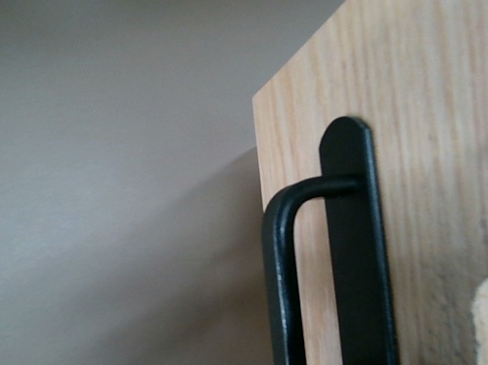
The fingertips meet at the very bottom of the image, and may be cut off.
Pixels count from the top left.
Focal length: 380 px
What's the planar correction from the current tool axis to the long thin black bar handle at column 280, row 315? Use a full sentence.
To aim the arm at the long thin black bar handle at column 280, row 315, jog it 3.5 cm right and 3.2 cm up.
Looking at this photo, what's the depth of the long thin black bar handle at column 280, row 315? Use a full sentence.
The distance between the lens and the long thin black bar handle at column 280, row 315 is 12.2 cm.
